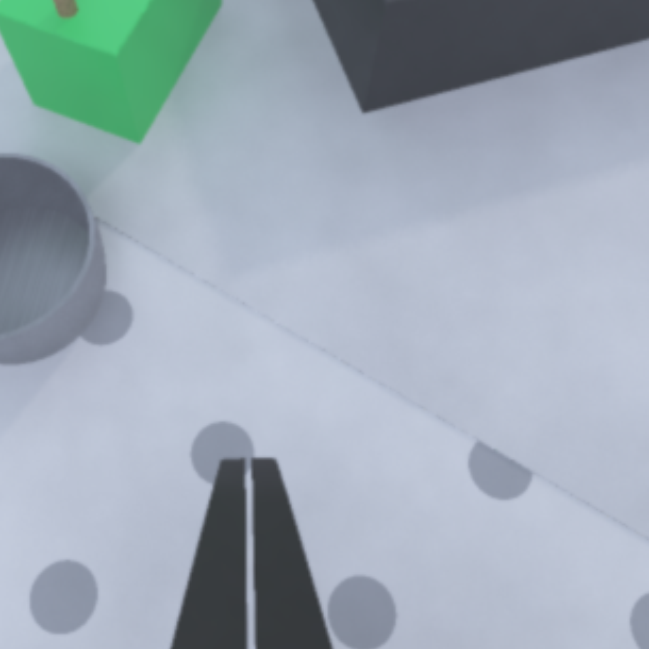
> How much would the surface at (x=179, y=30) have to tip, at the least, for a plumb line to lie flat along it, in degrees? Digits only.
0
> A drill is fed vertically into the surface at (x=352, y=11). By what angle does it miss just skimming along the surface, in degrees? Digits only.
0
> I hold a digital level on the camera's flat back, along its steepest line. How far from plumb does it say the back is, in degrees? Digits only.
70
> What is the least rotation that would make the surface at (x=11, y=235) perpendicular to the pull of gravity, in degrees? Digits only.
0
